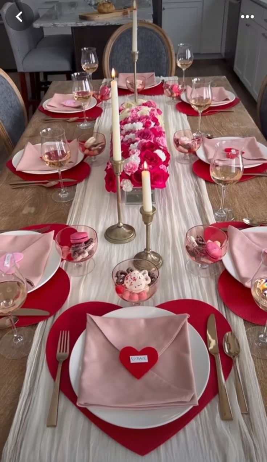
How wide must the gripper open to fit around the pink folded napkin @ 120,380? -> 205 millimeters
How wide must the gripper open to fit around the white dinner plate @ 145,414? -> 255 millimeters
What's the span of the gold candlestick holder @ 120,228 along its longest direction? -> 212 millimeters
For the gold fork @ 60,359 and the gold candlestick holder @ 120,228, whose distance to the camera is larger? -> the gold candlestick holder
